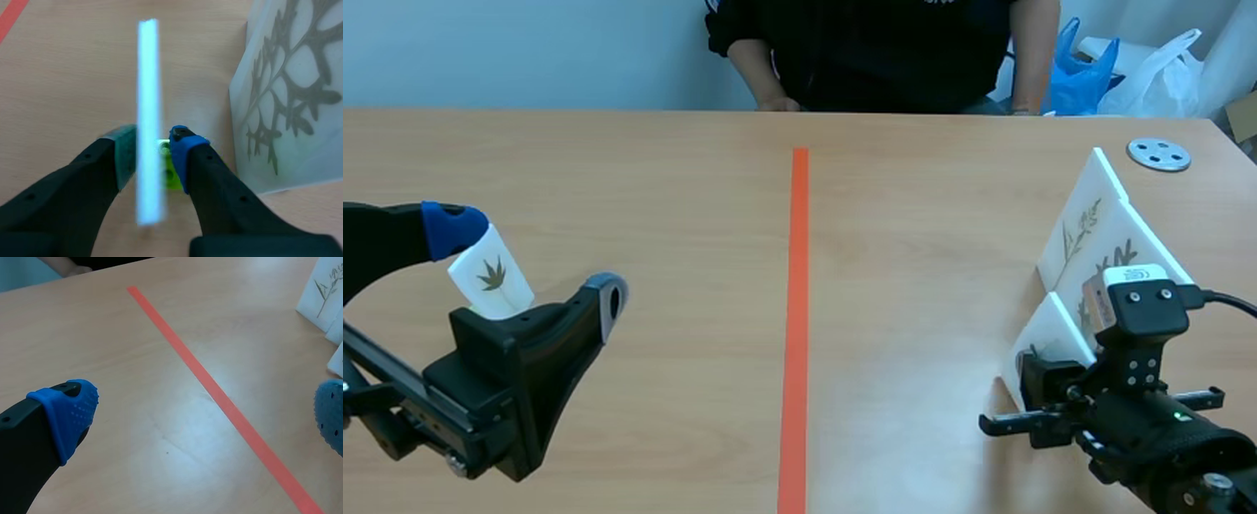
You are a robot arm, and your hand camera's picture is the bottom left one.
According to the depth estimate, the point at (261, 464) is 12.4 inches from the camera.
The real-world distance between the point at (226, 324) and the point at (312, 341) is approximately 5.8 inches.
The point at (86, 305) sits 20.1 inches from the camera.
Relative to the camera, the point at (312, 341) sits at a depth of 17.7 inches.
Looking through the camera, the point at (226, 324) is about 18.7 inches away.
